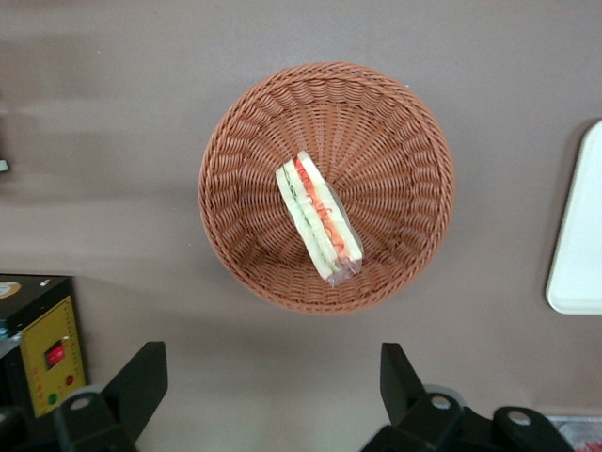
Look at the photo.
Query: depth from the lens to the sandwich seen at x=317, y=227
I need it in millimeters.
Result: 382 millimeters
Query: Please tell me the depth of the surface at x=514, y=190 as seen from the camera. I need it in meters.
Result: 0.47 meters
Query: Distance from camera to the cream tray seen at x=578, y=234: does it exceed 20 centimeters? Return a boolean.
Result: true
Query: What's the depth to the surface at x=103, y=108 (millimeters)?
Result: 446 millimeters
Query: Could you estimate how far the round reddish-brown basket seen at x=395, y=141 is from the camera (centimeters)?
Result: 44 centimeters
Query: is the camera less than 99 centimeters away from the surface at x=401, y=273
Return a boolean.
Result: true
